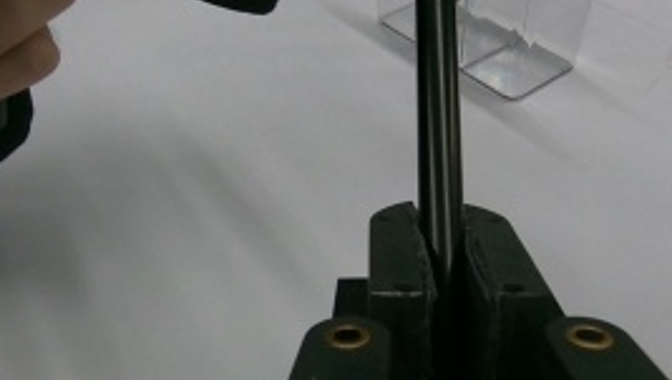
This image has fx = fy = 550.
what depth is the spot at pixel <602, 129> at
11.2 in
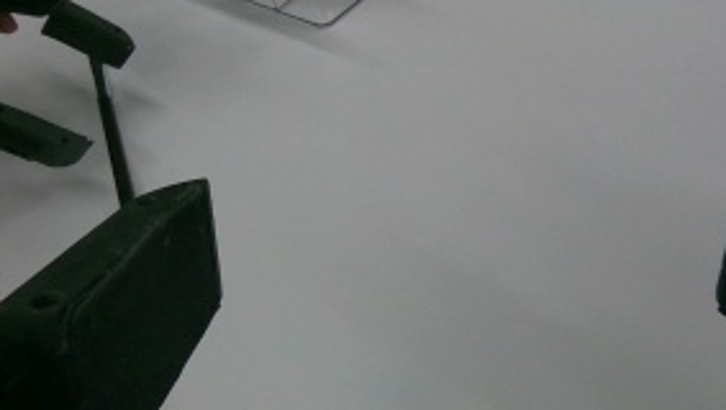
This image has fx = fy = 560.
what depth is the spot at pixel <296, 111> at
11.7 in
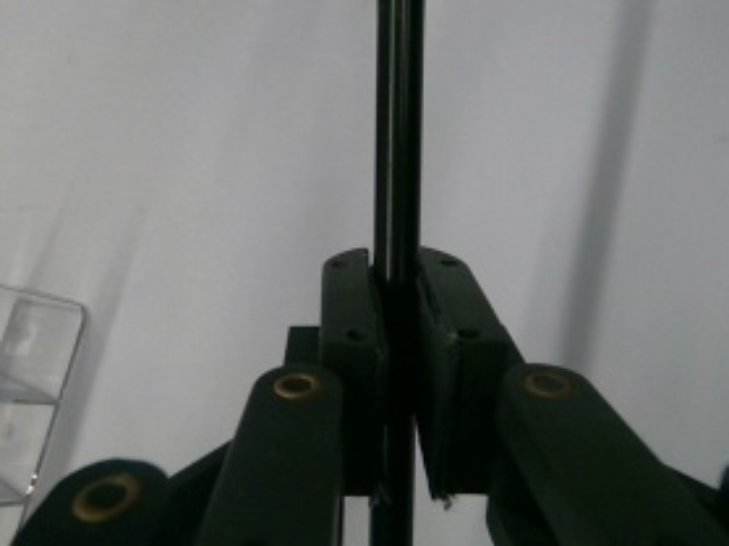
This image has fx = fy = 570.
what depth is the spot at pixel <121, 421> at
8.7 in
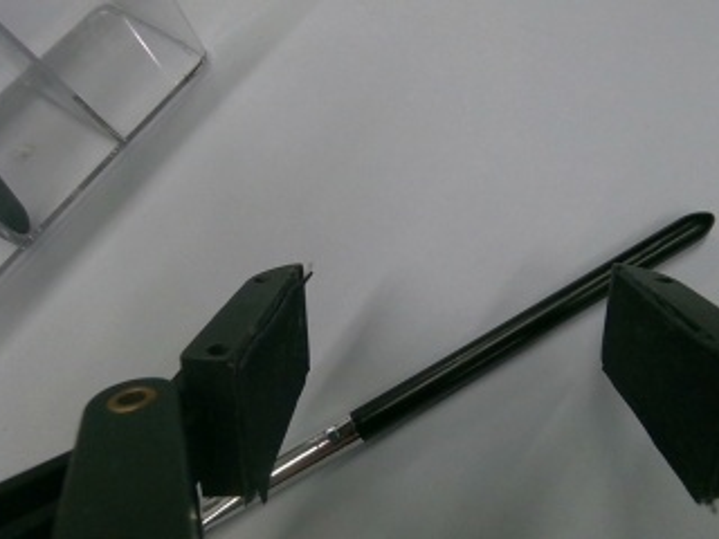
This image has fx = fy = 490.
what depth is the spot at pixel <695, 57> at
5.4 in
